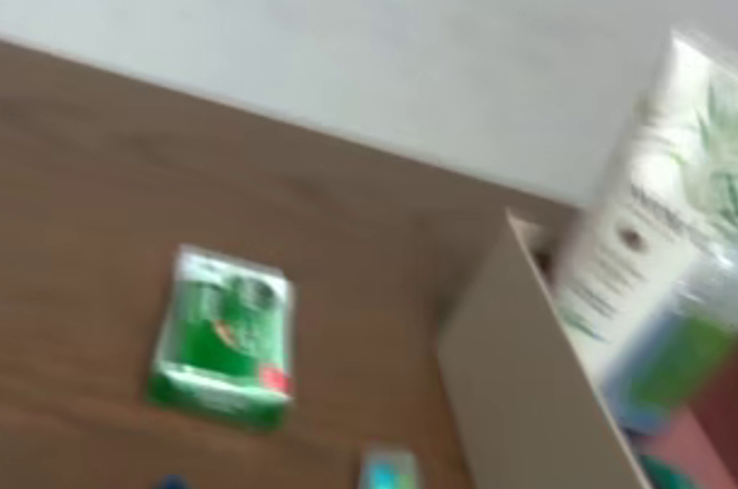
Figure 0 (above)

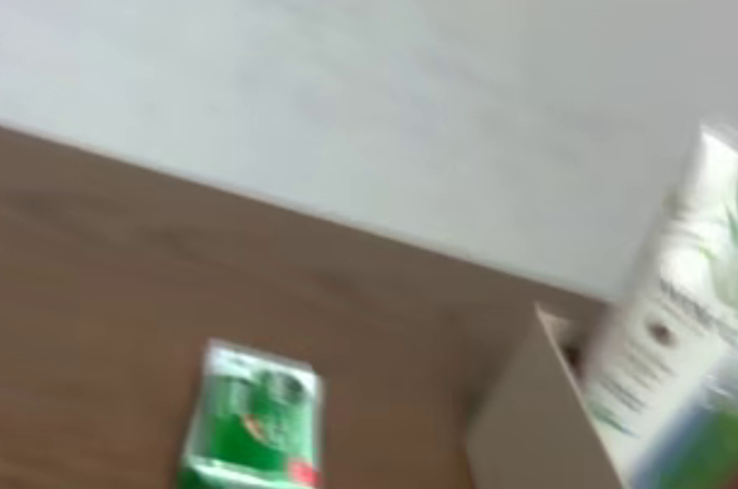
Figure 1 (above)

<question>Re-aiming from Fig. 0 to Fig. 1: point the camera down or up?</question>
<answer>Up.</answer>
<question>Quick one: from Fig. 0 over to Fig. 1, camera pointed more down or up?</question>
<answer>Up.</answer>
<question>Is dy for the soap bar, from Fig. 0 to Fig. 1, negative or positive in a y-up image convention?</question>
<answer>Negative.</answer>
